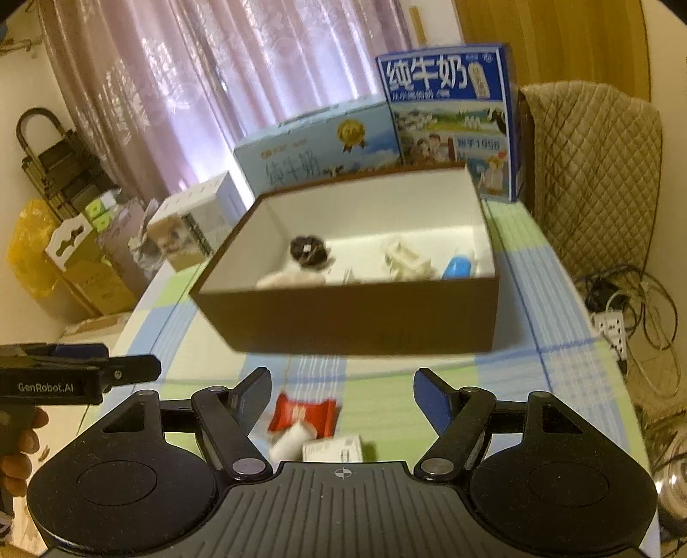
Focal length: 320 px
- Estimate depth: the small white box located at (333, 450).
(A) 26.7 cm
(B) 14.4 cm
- (A) 26.7 cm
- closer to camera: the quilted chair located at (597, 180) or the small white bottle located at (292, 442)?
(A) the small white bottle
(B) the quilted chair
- (A) the small white bottle
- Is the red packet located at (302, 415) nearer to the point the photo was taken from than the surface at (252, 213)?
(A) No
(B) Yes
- (B) Yes
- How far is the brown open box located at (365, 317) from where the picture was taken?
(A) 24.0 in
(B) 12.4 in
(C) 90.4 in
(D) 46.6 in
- (B) 12.4 in
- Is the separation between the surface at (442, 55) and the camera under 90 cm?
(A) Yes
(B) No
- (A) Yes
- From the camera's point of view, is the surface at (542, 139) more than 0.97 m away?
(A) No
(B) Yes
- (A) No
